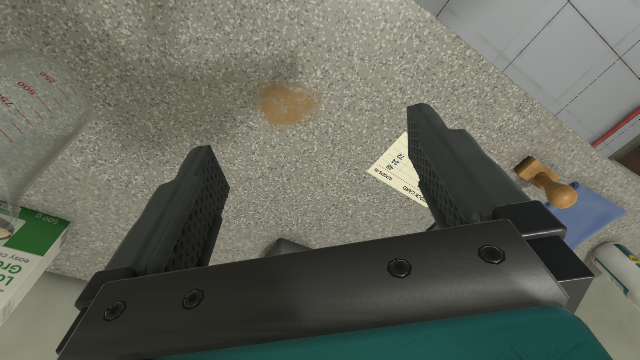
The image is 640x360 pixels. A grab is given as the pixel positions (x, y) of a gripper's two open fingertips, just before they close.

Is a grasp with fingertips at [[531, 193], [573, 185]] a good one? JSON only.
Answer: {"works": true}

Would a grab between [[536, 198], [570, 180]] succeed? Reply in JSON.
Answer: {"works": true}

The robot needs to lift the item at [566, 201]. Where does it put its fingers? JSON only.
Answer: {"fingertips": [[536, 202], [572, 175]]}

